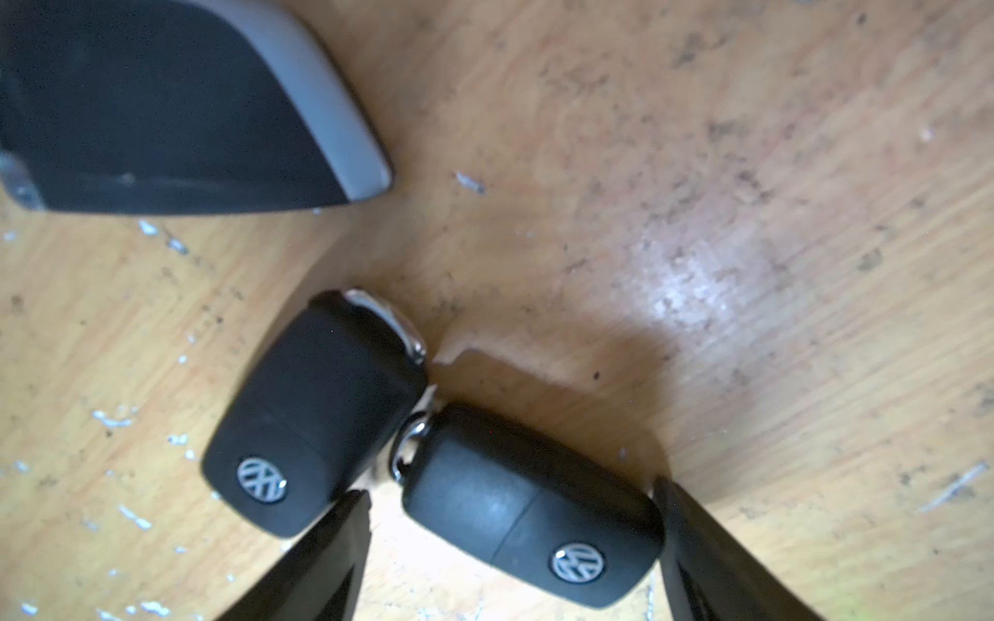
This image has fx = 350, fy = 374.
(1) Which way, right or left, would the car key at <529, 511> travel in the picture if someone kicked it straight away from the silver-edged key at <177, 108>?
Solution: Right
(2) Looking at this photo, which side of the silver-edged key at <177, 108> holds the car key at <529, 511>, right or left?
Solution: Right
